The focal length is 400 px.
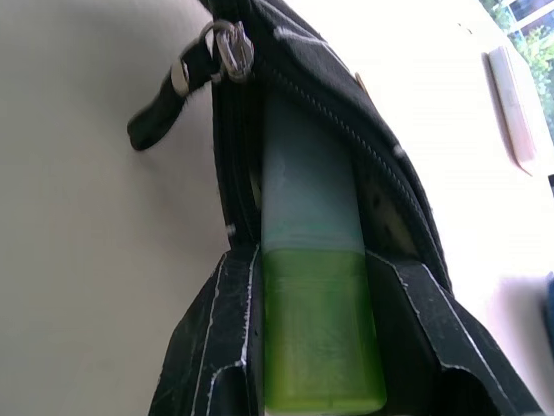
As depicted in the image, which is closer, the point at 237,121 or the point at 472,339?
the point at 472,339

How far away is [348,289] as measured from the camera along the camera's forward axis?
0.284 ft

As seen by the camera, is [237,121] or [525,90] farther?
[525,90]

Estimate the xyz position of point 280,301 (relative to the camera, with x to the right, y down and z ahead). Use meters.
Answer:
(0.001, 0.020, 0.085)

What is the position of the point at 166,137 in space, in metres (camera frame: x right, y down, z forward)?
(-0.042, -0.027, 0.153)

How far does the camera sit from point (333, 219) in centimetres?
9.6

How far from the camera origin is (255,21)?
9.6cm

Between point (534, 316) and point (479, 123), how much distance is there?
215 millimetres

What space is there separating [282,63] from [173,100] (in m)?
0.04

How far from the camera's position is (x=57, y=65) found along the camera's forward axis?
13.5 centimetres

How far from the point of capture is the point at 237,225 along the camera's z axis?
104mm

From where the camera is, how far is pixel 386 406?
0.250 ft

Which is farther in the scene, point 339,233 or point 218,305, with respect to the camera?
point 339,233

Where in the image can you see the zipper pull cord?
(180, 93)

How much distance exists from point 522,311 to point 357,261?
342mm

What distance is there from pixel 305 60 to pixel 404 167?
0.115ft

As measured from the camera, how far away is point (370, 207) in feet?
0.33

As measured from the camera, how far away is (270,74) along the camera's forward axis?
0.10 meters
